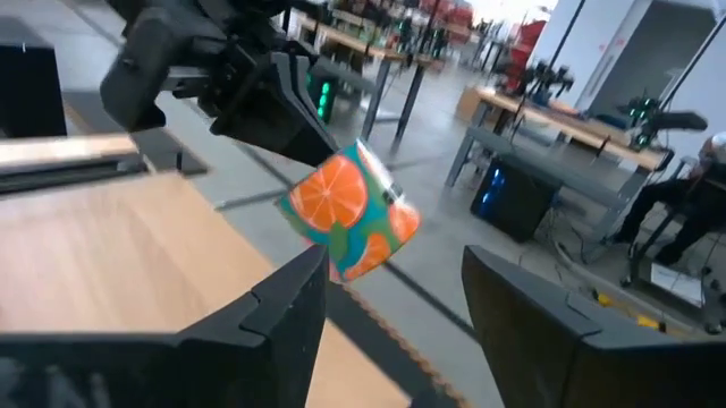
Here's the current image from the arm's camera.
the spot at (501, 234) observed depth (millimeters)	2726
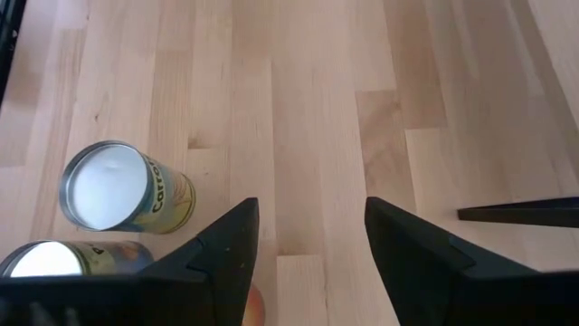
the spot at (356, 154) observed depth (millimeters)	308
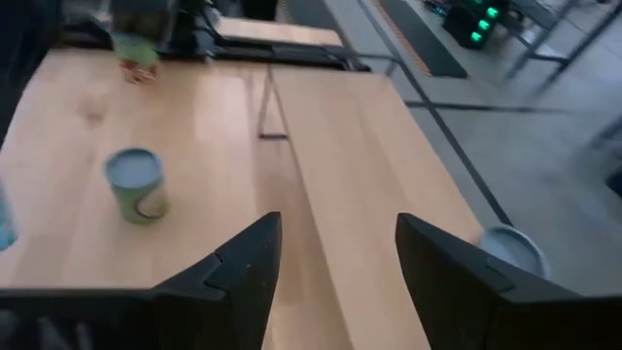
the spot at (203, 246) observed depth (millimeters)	424
